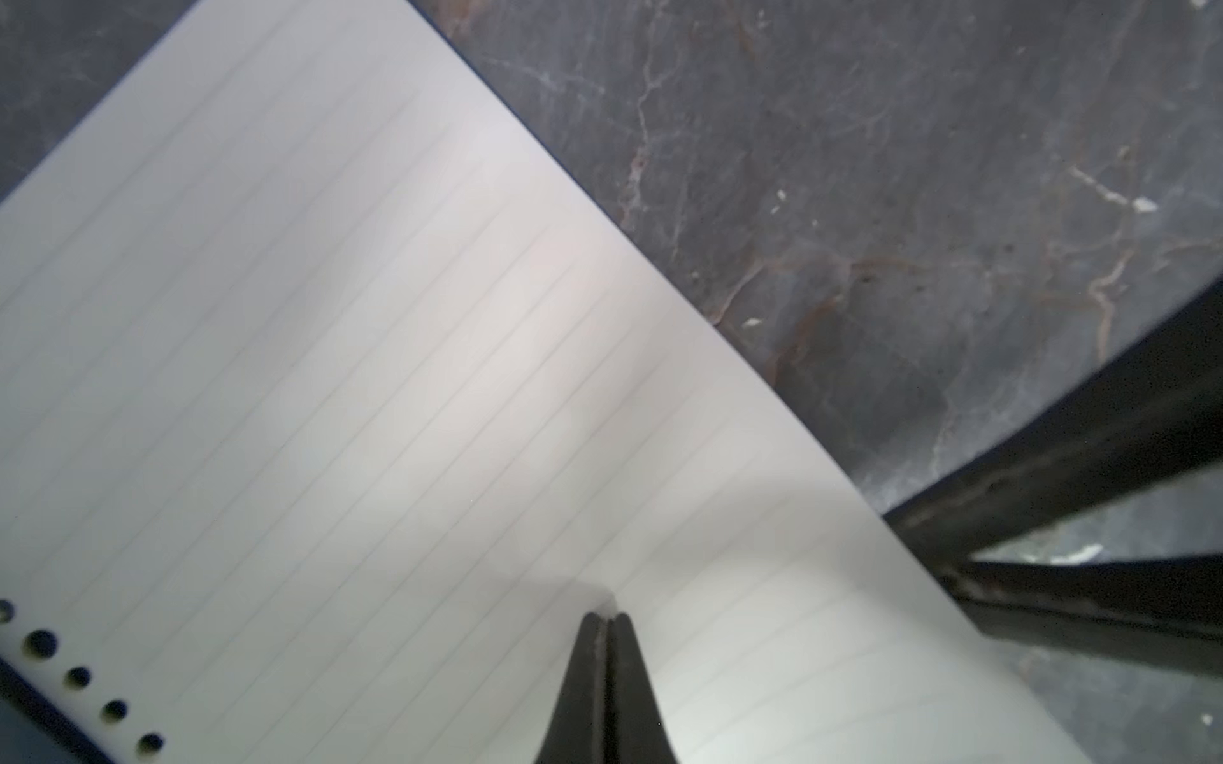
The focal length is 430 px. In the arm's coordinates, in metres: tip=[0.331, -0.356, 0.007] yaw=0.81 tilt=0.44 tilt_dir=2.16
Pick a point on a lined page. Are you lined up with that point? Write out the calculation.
Lined page: at (379, 428)
Spot straight below the gripper: (607, 625)
Error right in the picture ≈ -0.048 m
Error up in the picture ≈ 0.043 m
Picture right, in the arm's axes = (cos(yaw), sin(yaw)) = (cos(0.81), sin(0.81)) = (0.689, 0.724)
Picture up, in the arm's axes = (-sin(yaw), cos(yaw)) = (-0.724, 0.689)
Move = error right × picture right + error up × picture up = -0.048 × (0.689, 0.724) + 0.043 × (-0.724, 0.689) = (-0.064, -0.005) m
Goal = tip + move = (0.331, -0.356) + (-0.064, -0.005) = (0.267, -0.361) m
Distance to move = √((-0.064)² + (-0.005)²) = 0.064 m
Lined up (within 0.02 m)? 0.064 ≥ 0.02, so no
